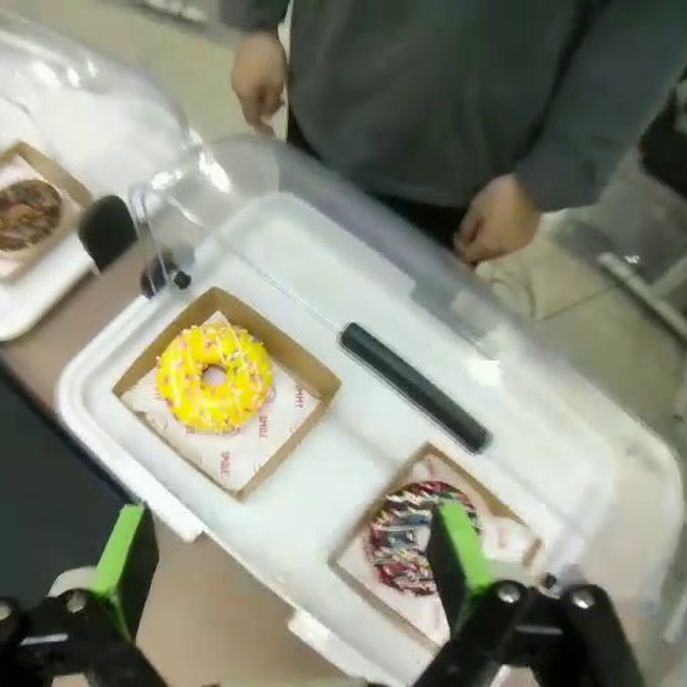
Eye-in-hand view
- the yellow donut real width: 8.8 centimetres
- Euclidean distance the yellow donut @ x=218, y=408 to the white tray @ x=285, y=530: 11.2 centimetres
